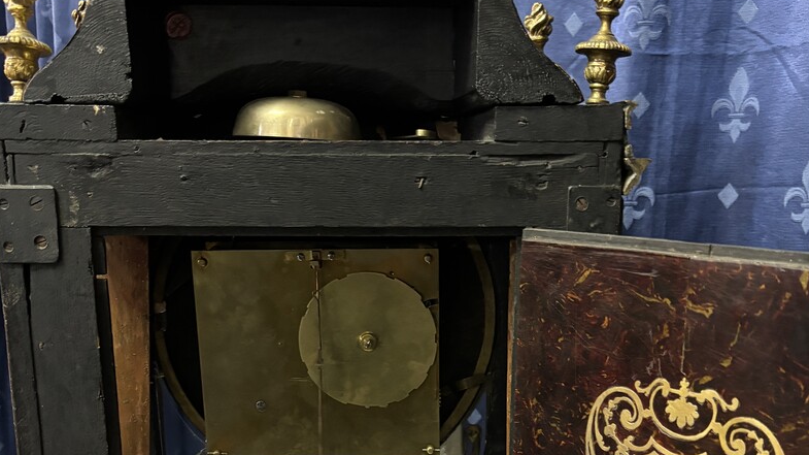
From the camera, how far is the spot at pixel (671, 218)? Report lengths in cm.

About 76.9 cm.

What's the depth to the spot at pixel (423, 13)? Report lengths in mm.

About 670 mm.

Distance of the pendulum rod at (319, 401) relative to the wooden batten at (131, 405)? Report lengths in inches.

About 4.3 in.

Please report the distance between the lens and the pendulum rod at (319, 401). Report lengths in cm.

About 72.6 cm.

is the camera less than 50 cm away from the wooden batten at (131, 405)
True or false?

False.

